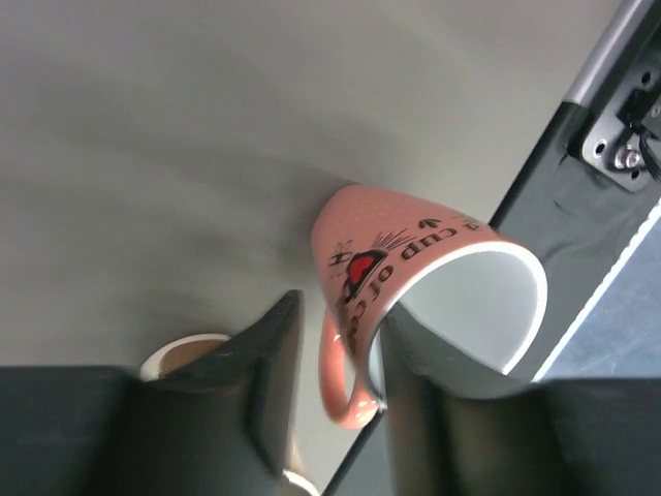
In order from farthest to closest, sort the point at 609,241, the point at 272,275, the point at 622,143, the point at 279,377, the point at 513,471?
the point at 609,241
the point at 622,143
the point at 272,275
the point at 279,377
the point at 513,471

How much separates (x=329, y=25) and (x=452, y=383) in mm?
142

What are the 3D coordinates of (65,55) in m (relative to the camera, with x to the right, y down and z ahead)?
(-0.089, -0.064, 0.131)

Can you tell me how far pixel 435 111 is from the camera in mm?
188

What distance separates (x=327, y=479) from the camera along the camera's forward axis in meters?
0.284

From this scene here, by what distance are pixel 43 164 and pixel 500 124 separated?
0.200 metres

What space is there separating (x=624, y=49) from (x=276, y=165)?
0.633 ft

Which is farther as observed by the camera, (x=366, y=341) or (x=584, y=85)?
(x=584, y=85)

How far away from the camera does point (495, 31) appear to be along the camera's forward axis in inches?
7.10

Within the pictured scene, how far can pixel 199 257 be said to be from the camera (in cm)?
17.8

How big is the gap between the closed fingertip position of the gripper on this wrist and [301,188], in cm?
5.8

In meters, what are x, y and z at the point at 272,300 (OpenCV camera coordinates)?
(-0.032, 0.026, 0.201)

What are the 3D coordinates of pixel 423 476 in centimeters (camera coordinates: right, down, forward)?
(1.5, 4.0, 6.9)

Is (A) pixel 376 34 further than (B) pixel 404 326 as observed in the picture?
Yes

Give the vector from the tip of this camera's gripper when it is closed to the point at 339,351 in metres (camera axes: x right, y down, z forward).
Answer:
(0.000, 0.023, 0.018)

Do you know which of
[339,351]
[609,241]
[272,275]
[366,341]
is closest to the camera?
[366,341]

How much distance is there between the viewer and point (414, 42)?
0.170 metres

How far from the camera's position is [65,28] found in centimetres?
12.8

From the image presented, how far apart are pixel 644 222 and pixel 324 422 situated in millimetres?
257

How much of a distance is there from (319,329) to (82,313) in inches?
4.42

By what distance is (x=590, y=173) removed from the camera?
238 mm

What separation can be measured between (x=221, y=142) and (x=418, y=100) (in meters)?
0.089

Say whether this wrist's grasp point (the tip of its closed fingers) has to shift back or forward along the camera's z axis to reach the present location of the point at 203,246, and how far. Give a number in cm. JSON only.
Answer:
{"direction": "forward", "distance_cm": 2.8}

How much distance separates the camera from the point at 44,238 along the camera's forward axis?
15.3cm

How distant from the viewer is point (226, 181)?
16.8 centimetres

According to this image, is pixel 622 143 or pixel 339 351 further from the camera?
pixel 622 143

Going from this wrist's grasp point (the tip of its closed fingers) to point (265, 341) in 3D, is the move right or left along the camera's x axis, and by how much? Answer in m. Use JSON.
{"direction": "left", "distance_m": 0.017}
